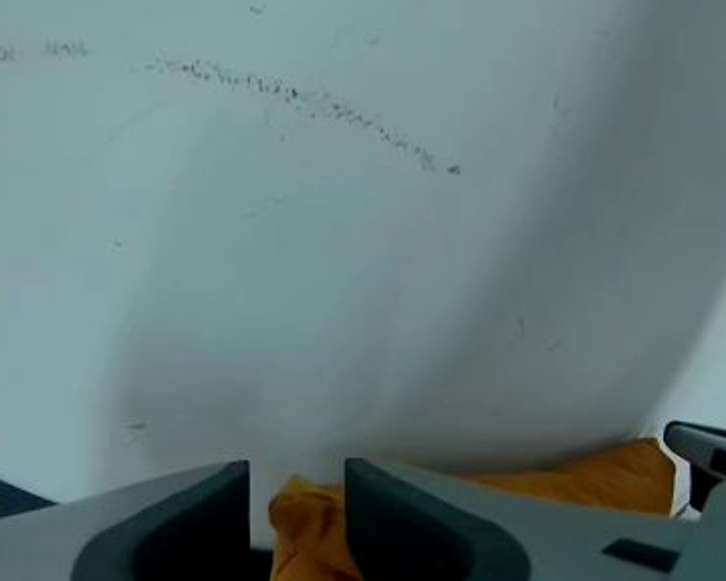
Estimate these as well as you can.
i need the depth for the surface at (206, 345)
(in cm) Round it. 11 centimetres
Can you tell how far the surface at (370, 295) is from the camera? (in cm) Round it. 12 centimetres
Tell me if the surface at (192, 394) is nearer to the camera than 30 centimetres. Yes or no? Yes
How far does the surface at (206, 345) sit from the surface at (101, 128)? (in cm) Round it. 9 centimetres
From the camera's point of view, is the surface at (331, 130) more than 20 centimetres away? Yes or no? No
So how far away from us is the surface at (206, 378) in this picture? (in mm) 117 millimetres
